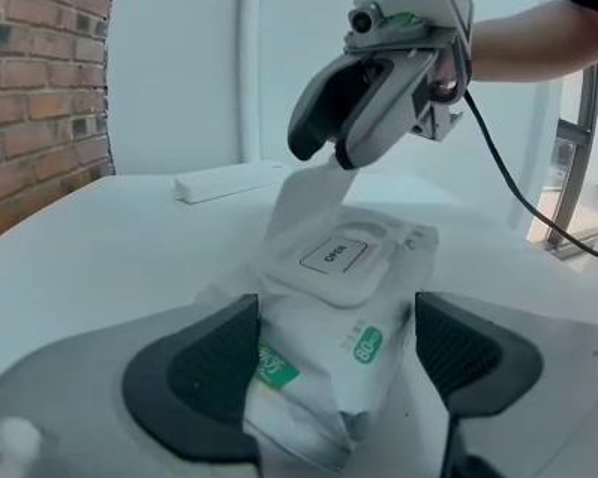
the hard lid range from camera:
11.0 cm.
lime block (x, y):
Lime block not visible.
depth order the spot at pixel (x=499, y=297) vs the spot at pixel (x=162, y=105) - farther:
The spot at pixel (x=162, y=105).
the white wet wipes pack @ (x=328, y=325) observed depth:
8.4 cm.
